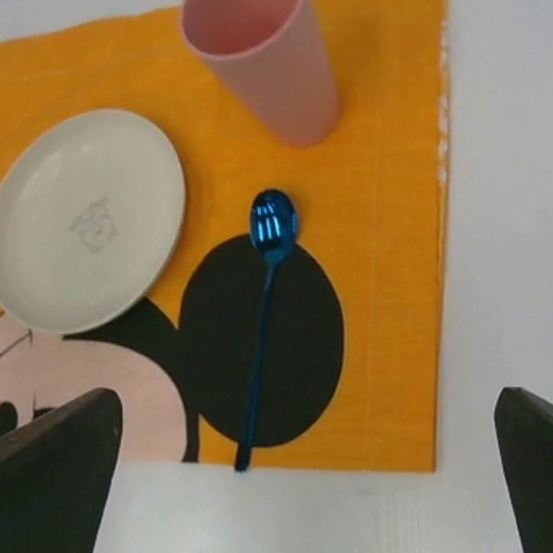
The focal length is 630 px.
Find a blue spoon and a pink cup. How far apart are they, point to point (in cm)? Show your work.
Blue spoon: at (273, 226), depth ≈ 46.1 cm
Pink cup: at (266, 44), depth ≈ 38.3 cm
Gap across the image ≈ 10.1 cm
Depth gap = 46.1 - 38.3 = 7.8 cm
Straight-line distance = √(gap across the image² + depth gap²) = √(10.1² + 7.8²) = 12.8 cm
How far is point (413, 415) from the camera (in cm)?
41.5
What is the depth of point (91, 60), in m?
0.605
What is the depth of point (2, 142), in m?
0.612
